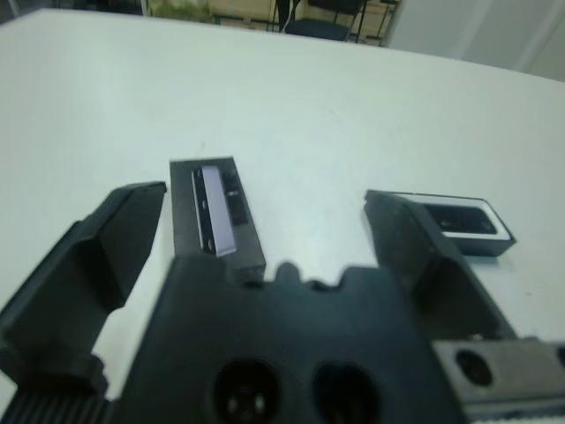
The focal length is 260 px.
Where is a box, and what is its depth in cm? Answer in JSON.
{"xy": [213, 220], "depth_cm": 17.9}
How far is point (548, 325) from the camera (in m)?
0.186
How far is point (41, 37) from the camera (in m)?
0.456
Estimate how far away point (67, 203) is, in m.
0.217
